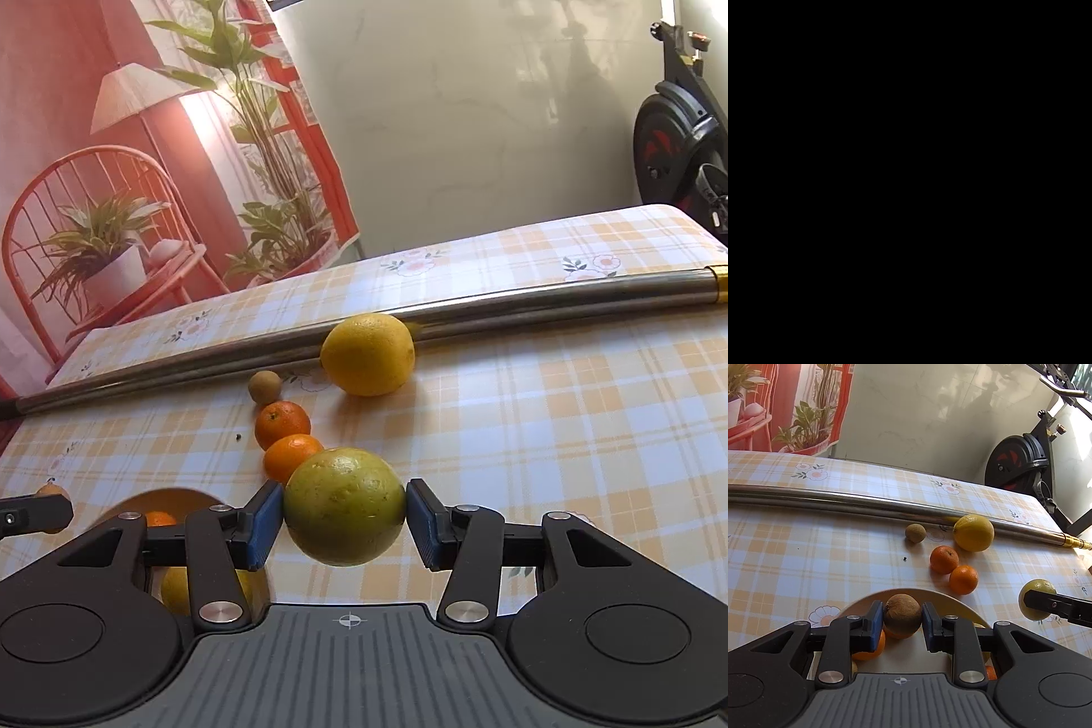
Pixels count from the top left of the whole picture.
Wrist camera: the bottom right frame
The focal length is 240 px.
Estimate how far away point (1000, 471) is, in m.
1.278
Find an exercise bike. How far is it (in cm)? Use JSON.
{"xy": [1027, 465], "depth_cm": 104.8}
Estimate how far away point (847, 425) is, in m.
1.205
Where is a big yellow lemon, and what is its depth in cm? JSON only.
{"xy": [973, 532], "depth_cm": 32.9}
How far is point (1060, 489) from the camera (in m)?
1.132
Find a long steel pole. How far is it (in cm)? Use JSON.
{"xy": [809, 497], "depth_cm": 31.0}
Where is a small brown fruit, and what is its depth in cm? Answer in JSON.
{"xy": [915, 532], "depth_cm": 32.6}
